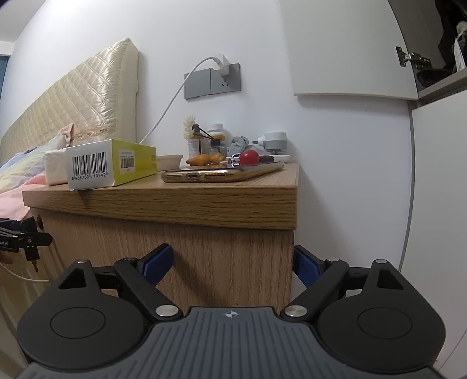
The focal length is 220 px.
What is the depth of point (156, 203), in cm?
14.0
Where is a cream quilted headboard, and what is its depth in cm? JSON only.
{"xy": [95, 96], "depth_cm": 54.2}
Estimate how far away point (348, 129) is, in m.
0.47
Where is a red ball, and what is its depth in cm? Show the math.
Position in the image: (248, 158)
Edge pixels: (239, 157), (259, 157)
Apparent size = 259 - 239 = 20 px
Actual size ~ 3.3 cm
Depth = focal length * actual size / apparent size = 220 * 3.3 / 20 = 36.3 cm
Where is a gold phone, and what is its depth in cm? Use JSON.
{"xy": [227, 174], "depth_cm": 13.9}
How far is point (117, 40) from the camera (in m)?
0.62
